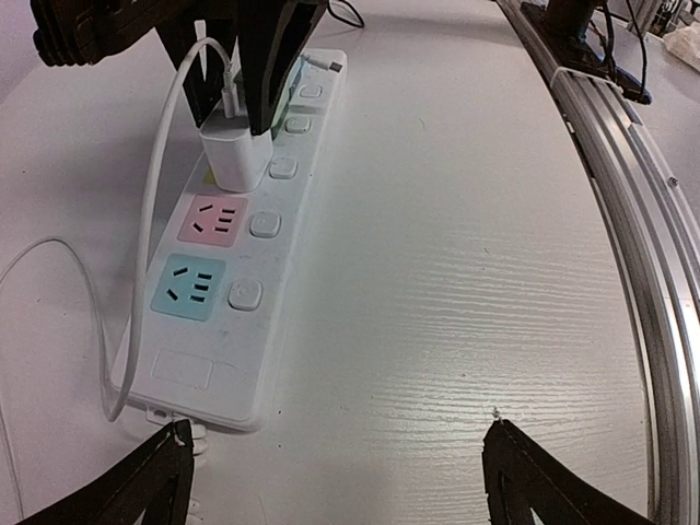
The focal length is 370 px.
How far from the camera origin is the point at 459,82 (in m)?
0.326

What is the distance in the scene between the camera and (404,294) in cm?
20.9

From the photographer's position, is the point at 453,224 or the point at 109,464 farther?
the point at 453,224

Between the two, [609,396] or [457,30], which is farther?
[457,30]

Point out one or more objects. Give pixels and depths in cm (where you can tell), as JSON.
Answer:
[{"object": "thin white cable", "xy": [148, 219]}, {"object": "strip", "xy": [235, 284], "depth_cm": 18.0}, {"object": "plug", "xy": [235, 153], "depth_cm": 18.3}]

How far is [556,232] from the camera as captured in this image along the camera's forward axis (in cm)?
23.5

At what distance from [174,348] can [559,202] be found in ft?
0.903

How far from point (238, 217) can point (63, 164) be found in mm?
214

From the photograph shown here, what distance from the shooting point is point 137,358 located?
0.157 m

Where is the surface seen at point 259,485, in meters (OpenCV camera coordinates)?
(-0.038, 0.110, 0.154)

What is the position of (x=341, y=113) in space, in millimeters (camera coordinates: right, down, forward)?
(2, -118, 292)

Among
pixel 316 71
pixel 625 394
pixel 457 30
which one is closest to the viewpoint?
pixel 625 394

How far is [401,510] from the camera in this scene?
149 millimetres

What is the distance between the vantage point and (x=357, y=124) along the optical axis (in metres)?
0.285

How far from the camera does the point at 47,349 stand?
0.183 metres

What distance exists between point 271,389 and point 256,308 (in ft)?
0.142

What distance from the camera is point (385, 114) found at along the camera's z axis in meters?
0.293

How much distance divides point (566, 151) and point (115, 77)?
476mm
